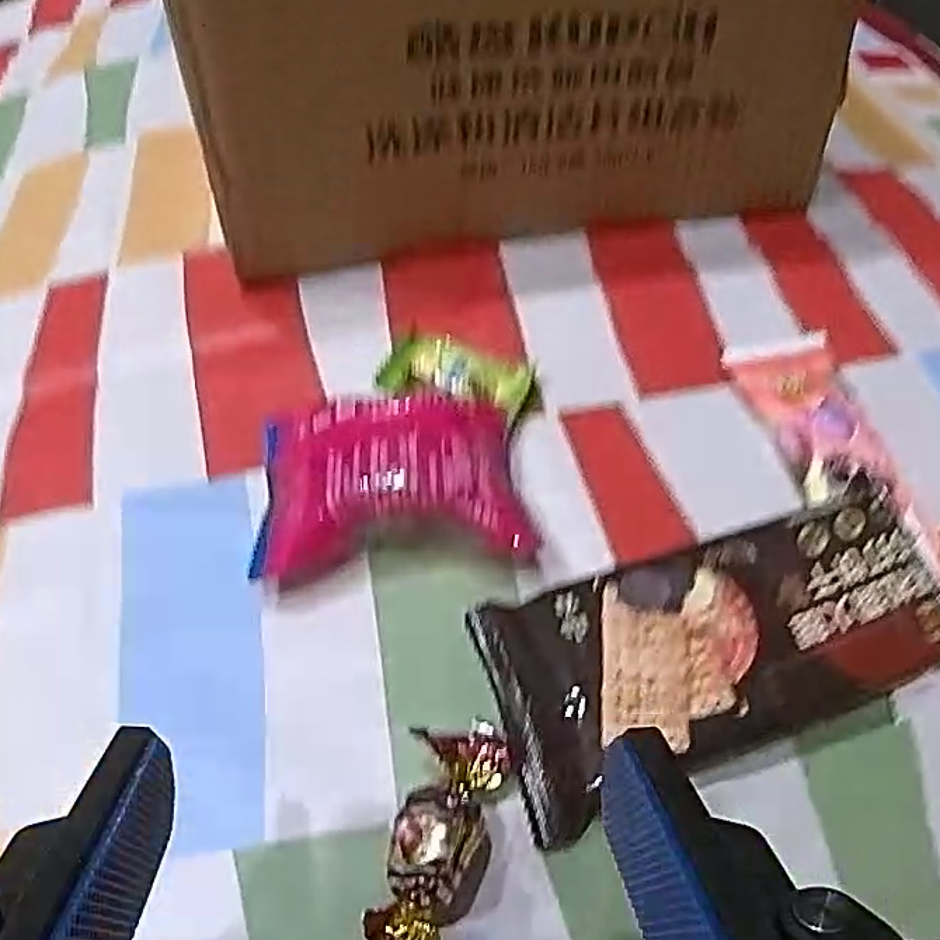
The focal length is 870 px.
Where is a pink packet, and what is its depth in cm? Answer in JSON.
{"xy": [345, 465], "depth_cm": 22.2}
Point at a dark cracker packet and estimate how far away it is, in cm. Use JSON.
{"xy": [735, 643], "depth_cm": 19.1}
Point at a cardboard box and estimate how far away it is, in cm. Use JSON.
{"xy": [525, 9], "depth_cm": 22.5}
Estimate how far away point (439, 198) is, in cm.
28.4
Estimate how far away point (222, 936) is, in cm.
18.1
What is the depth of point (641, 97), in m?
0.256
